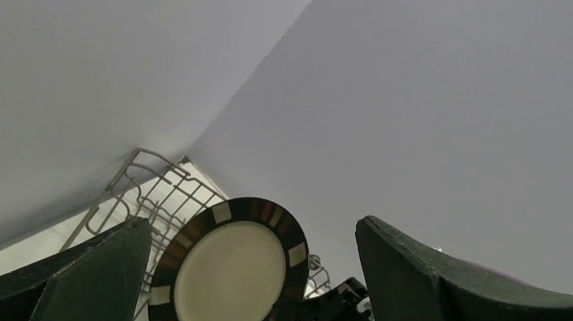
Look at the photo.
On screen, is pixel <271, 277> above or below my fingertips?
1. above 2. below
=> 2
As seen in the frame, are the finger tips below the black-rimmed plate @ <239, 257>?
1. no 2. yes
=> 1
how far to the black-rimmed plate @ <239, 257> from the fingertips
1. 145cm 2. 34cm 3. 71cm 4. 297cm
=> 2
